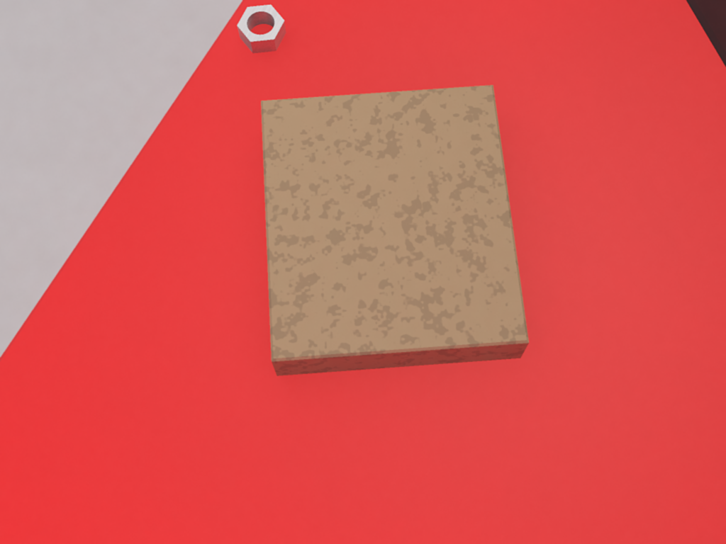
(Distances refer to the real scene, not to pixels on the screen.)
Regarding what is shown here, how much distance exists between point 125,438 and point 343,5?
190 millimetres

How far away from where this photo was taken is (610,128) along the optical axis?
366 millimetres

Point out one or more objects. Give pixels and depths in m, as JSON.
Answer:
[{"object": "nut", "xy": [259, 18], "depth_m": 0.380}]

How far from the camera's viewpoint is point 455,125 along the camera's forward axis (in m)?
0.343

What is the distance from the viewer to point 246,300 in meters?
0.343

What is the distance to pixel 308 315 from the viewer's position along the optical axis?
1.046 ft

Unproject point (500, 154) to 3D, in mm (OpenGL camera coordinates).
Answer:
(49, 42, -339)

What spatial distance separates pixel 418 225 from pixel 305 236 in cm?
3.9

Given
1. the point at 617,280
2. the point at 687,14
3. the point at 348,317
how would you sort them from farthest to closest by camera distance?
the point at 687,14 → the point at 617,280 → the point at 348,317

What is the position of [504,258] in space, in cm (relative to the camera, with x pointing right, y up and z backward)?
(4.8, 0.5, -32.5)

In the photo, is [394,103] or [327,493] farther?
[394,103]

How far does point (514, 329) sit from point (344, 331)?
0.056 metres

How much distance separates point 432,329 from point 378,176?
0.195 feet

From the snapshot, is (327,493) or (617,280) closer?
(327,493)

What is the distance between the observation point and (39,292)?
4.337ft

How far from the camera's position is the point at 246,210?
0.355 metres

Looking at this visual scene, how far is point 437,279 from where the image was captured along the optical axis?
32.3 centimetres

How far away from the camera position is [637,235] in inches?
13.79
